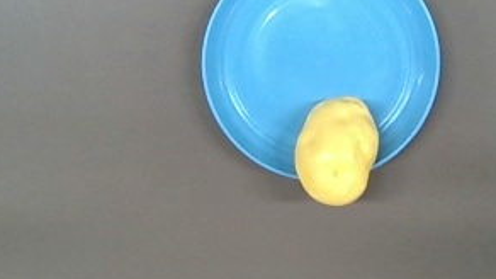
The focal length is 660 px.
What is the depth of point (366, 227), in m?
0.59
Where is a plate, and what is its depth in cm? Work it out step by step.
Pixel: (320, 22)
Endpoints: (203, 72), (439, 43)
Size in the image = √((439 − 203)² + (72 − 43)²) = 238 px
True size ≈ 20.1 cm
Depth = focal length × true size ÷ size in the image = 660 × 20.1 ÷ 238 = 55.7 cm
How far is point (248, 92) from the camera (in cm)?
57.4
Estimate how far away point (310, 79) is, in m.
0.57
